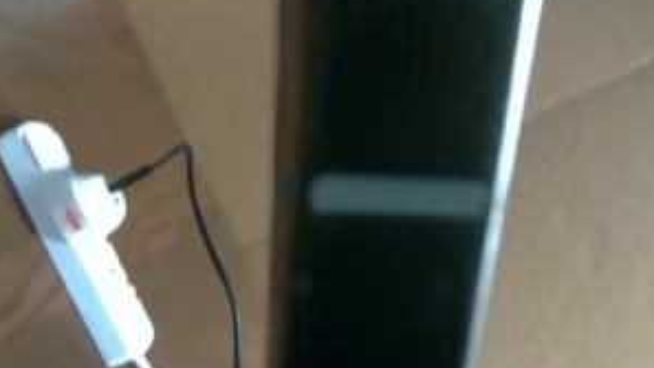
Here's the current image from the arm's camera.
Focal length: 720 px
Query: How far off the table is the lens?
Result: Approx. 311 millimetres
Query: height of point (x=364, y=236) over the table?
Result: Approx. 304 millimetres
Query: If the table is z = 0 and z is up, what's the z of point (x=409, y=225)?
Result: Approx. 307 millimetres
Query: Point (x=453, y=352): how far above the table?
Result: Approx. 306 millimetres
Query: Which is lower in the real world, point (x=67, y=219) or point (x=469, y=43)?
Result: Point (x=67, y=219)
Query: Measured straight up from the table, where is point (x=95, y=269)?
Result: Approx. 23 millimetres
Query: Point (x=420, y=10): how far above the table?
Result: Approx. 314 millimetres
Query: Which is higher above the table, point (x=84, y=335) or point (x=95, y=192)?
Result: Point (x=95, y=192)
